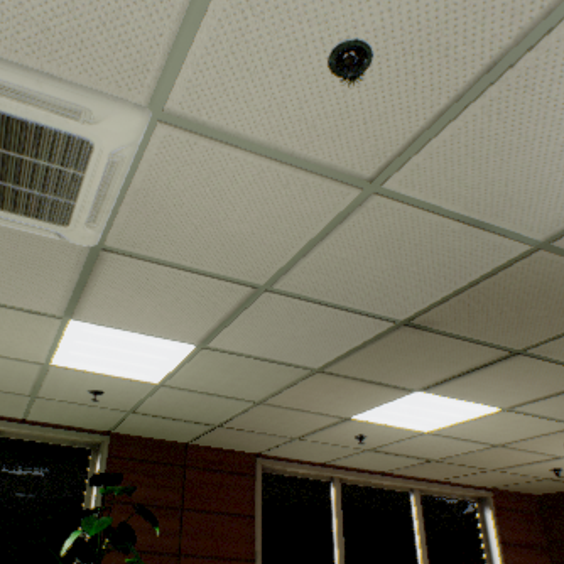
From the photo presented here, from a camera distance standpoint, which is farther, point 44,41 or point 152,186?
point 152,186

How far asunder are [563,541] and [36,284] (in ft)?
29.1

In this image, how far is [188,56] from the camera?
1.83 meters

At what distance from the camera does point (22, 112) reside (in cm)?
191

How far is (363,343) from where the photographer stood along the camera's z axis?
3975 millimetres

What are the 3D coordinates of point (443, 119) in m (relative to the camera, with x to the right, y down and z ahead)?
(0.58, -0.60, 2.16)

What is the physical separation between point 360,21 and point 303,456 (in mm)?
6239

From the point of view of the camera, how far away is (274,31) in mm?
1777

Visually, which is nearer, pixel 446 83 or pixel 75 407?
pixel 446 83

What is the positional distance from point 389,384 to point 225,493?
10.1ft

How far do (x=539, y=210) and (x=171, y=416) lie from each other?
4.12 meters

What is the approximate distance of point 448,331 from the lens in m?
3.78

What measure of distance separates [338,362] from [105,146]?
2697 mm

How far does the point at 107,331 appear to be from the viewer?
3.72 meters

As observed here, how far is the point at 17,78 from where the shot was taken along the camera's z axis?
5.93 feet

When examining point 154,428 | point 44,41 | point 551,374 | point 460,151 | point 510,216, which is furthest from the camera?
point 154,428

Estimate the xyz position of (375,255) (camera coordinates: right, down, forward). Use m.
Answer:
(0.46, -0.13, 2.95)

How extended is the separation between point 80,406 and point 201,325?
2.46 m

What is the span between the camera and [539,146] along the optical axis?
2298mm

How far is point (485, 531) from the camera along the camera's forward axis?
8584 millimetres

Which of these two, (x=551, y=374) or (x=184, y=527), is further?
(x=184, y=527)

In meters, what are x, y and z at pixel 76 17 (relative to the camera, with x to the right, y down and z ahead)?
(-0.66, -0.84, 1.68)

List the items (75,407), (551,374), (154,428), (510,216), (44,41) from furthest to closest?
(154,428), (75,407), (551,374), (510,216), (44,41)
